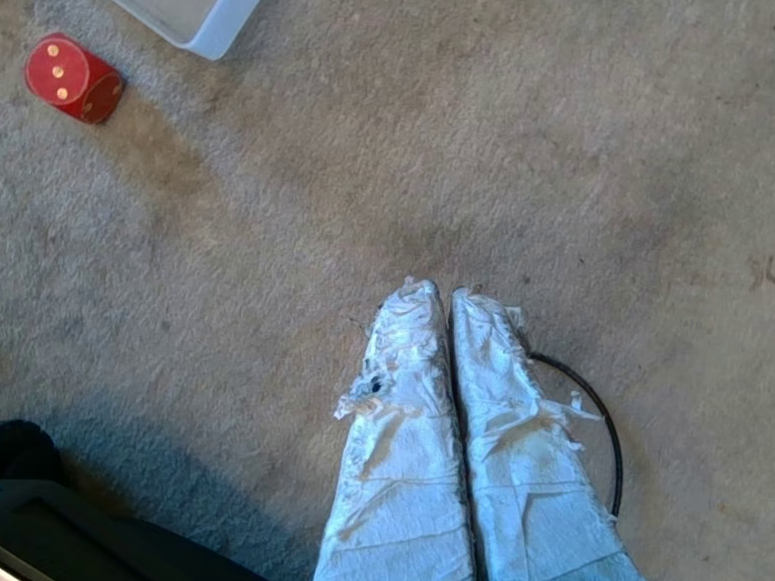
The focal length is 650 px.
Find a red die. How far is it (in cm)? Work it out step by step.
Pixel: (73, 79)
Endpoints: (55, 106), (90, 53)
Size in pixels = √((90 - 55)² + (106 - 53)²) = 64 px
True size ≈ 4.6 cm
Distance = focal length × true size / size in pixels = 650 × 4.6 / 64 = 46.7 cm
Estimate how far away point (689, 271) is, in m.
0.525
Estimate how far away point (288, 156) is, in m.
0.516
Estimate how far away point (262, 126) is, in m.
0.513
